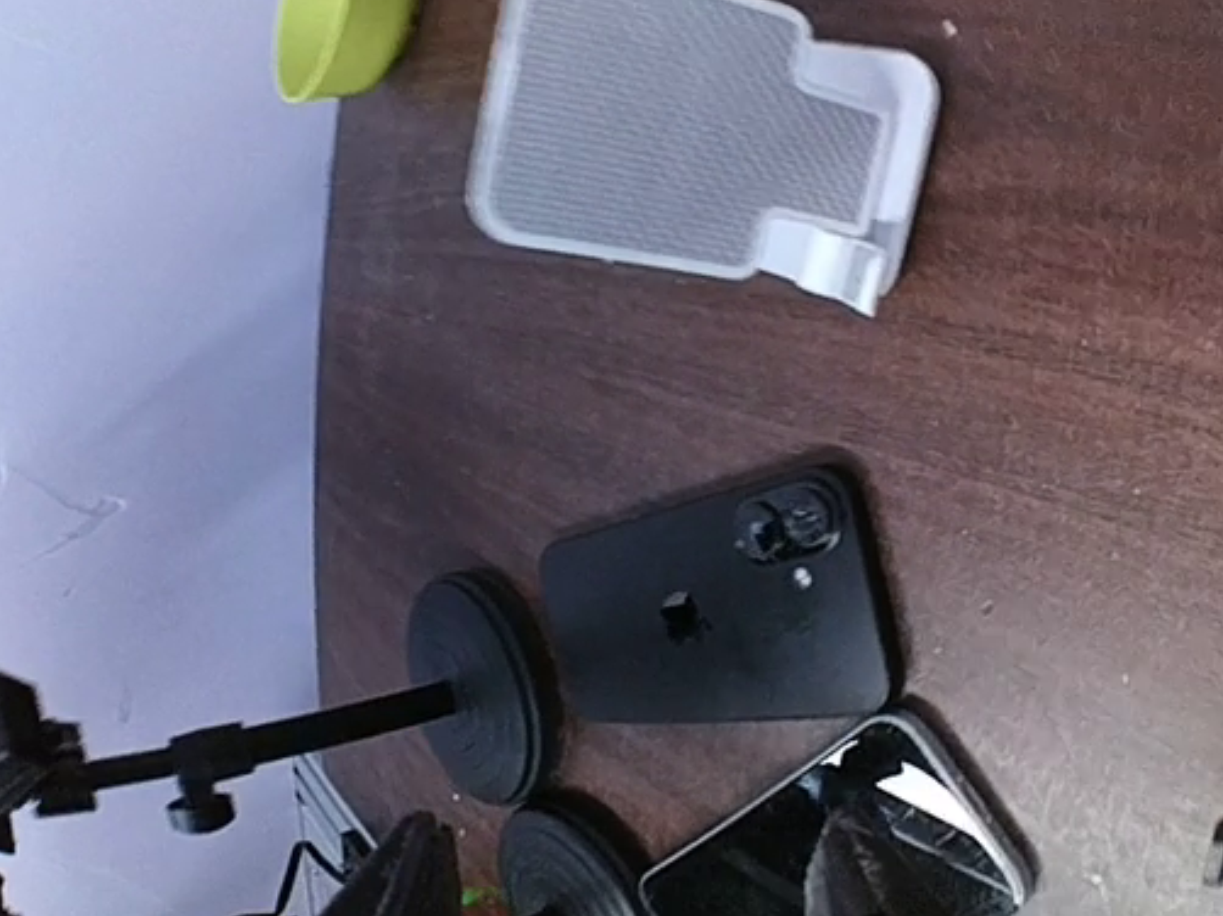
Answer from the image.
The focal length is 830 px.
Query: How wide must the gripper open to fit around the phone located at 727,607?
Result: That'd be about 7.3 centimeters.
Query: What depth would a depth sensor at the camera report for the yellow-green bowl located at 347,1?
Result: 34.5 centimeters, roughly.
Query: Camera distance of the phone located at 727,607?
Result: The camera is 24.8 centimeters from the phone located at 727,607.
